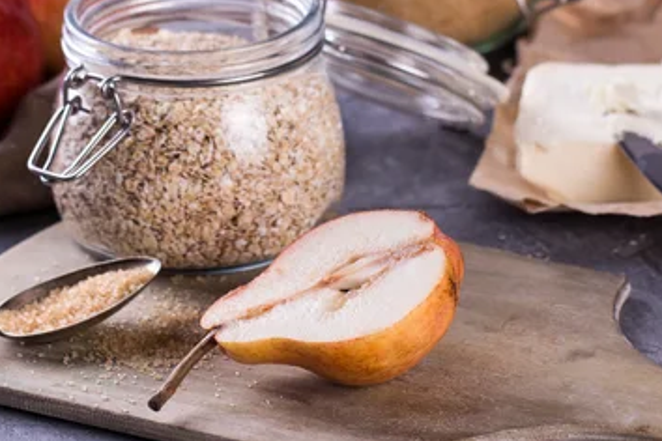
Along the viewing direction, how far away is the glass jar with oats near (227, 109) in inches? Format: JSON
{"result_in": 31.2}

